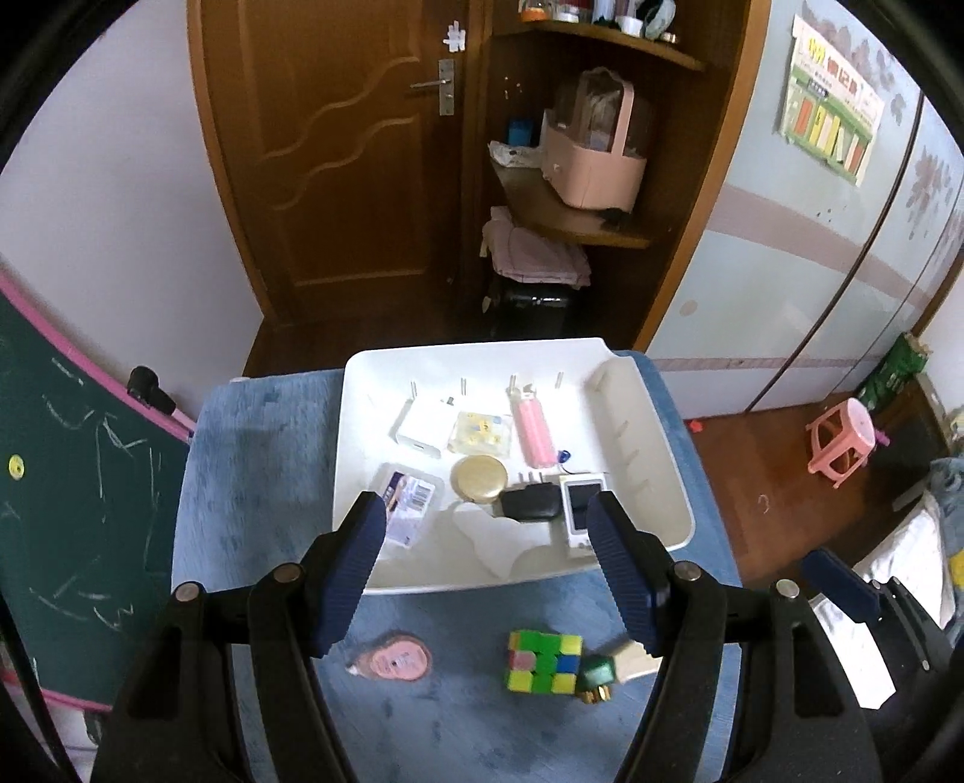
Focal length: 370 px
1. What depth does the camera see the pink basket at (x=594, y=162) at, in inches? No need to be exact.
It's about 23 inches away.
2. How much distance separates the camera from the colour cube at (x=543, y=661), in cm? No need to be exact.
24 centimeters from the camera.
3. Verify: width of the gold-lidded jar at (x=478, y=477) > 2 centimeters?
yep
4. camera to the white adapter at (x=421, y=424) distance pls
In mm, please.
About 390 millimeters.
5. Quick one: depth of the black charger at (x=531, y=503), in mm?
About 350 millimeters from the camera.
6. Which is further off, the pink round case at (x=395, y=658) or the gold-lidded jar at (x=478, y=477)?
I'd go with the gold-lidded jar.
